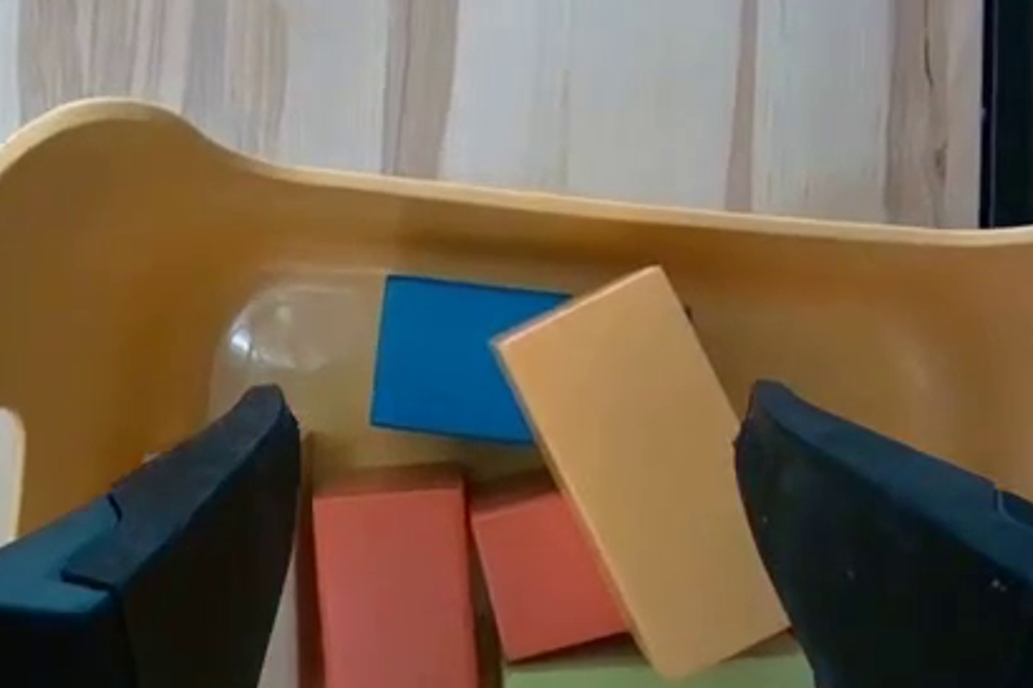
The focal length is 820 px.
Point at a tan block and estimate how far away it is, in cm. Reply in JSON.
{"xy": [641, 467], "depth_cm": 13.9}
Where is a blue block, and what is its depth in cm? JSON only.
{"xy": [472, 359], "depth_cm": 16.5}
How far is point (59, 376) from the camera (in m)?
0.15
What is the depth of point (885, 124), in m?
0.20
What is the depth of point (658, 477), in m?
0.14
